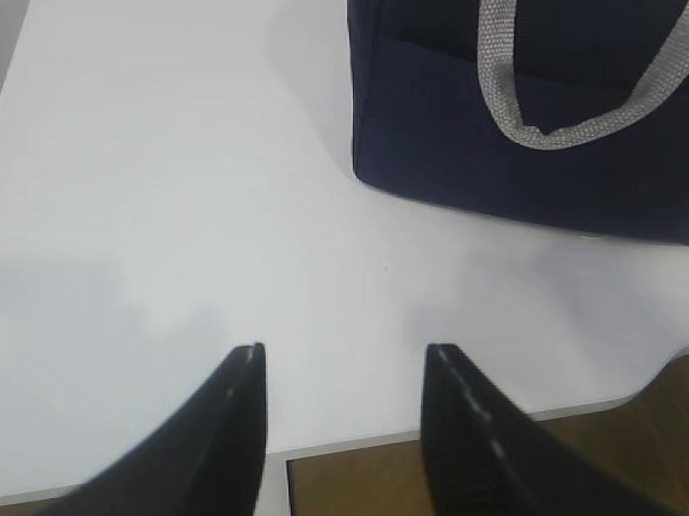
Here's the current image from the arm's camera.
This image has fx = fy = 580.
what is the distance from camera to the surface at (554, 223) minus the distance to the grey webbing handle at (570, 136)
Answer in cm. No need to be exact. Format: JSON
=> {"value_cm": 6}
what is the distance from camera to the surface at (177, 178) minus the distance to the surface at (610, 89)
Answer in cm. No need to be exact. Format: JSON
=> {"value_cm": 8}
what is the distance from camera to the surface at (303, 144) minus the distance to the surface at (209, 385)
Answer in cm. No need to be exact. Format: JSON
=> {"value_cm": 23}
